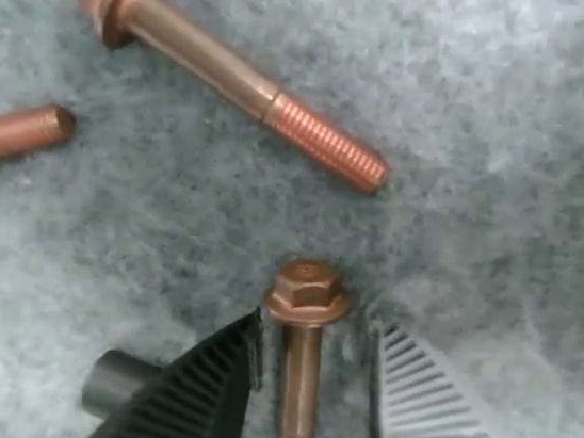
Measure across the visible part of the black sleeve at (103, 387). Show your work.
Actual span ≈ 2.0 cm
Edge pixels: (82, 406), (138, 358)
Span in pixels = √((138 - 82)² + (406 - 358)²) = 74 px
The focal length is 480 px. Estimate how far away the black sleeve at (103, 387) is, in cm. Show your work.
Depth = focal length × actual span / span in pixels = 480 × 2.0 / 74 = 13.0 cm
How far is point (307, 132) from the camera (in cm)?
9.9
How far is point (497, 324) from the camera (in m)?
0.111
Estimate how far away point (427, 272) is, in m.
0.110
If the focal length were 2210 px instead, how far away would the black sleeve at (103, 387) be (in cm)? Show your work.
Depth = focal length × actual span / span in pixels = 2210 × 2.0 / 74 = 59.7 cm
